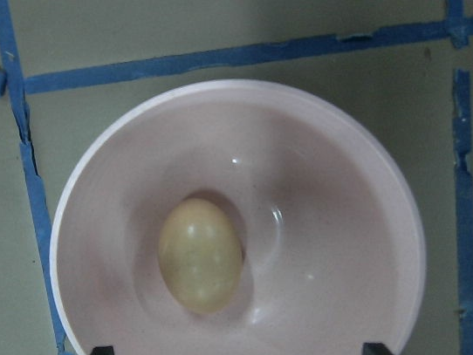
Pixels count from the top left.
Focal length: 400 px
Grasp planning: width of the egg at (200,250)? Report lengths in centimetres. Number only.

4.1

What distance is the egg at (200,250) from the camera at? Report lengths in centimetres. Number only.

19.3

